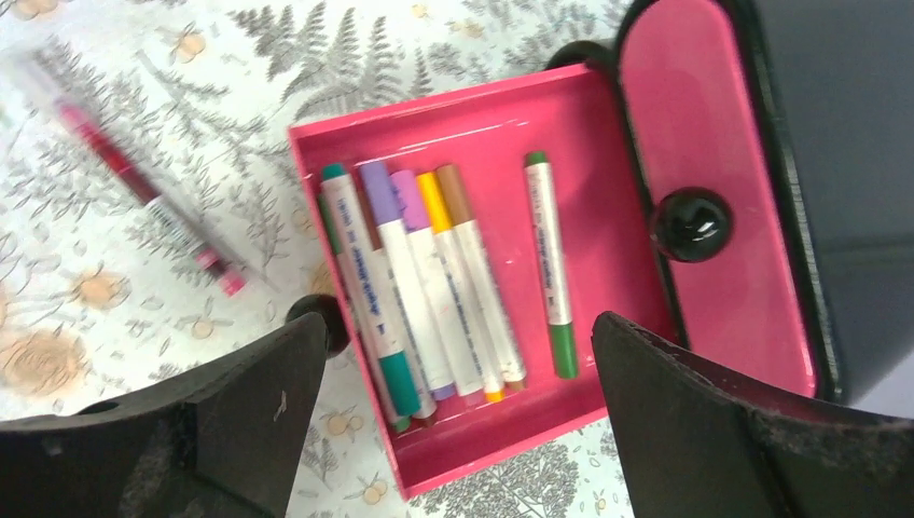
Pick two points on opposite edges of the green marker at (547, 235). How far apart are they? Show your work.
True span ≈ 12.1 cm
Edge pixels: (536, 152), (568, 378)
Apparent span = √((568 − 536)² + (378 − 152)²) = 228 px
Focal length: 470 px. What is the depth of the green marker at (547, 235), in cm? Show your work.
Distance from the camera = focal length × true span ÷ apparent span = 470 × 12.1 ÷ 228 = 24.9 cm
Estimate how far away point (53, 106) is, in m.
0.21
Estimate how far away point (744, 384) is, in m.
0.09
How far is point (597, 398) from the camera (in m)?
0.24
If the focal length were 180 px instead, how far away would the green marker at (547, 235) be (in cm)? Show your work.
Distance from the camera = focal length × true span ÷ apparent span = 180 × 12.1 ÷ 228 = 9.6 cm
